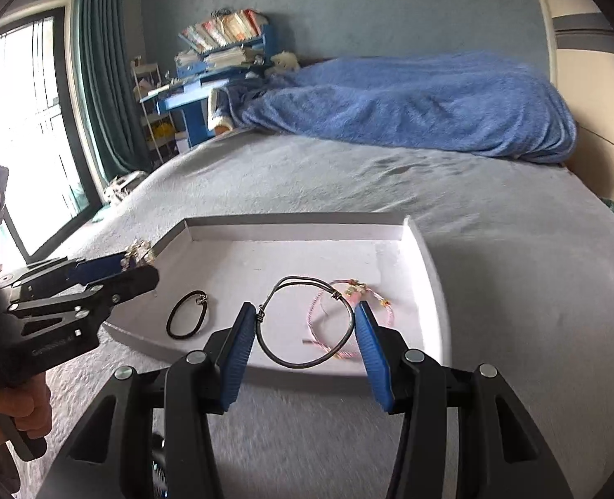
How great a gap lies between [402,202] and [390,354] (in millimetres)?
336

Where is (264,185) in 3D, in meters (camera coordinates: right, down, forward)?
(-0.081, -0.124, 0.476)

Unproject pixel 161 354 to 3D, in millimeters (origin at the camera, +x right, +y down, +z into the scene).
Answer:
(-116, 84, 166)

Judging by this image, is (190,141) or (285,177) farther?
(190,141)

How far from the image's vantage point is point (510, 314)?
179 mm

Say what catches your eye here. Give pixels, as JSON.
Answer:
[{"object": "pink bracelet", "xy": [372, 307]}, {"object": "dark wire bangle", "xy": [306, 325]}]

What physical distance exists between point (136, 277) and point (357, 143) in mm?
758

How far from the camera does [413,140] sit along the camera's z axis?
0.691m

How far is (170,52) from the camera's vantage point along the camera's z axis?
4.542 ft

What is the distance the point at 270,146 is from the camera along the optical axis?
2.457 ft

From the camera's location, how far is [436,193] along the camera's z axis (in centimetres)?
38.9

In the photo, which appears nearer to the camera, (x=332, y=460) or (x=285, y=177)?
(x=332, y=460)

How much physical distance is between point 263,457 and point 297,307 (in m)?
0.134

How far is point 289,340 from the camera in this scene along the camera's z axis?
0.197 metres

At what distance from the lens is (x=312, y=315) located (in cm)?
21.5

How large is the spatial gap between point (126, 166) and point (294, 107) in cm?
148.9

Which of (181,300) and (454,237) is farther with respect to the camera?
(454,237)

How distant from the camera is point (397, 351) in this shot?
0.269 feet
